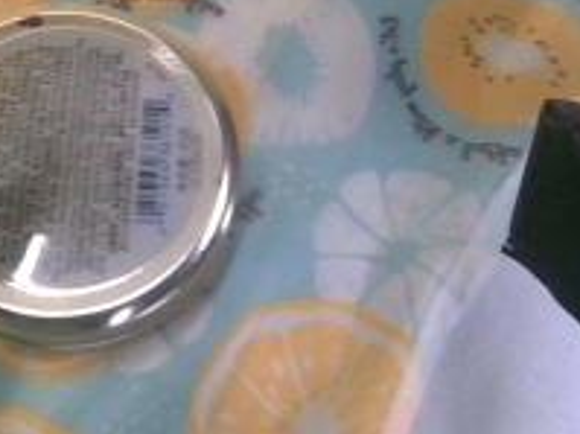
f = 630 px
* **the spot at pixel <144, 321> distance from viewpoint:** 12 centimetres.
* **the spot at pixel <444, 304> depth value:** 15 centimetres.
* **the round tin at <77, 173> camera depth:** 12 centimetres.
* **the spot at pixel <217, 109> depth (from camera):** 13 centimetres.
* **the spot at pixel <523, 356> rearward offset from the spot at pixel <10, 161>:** 4 centimetres.
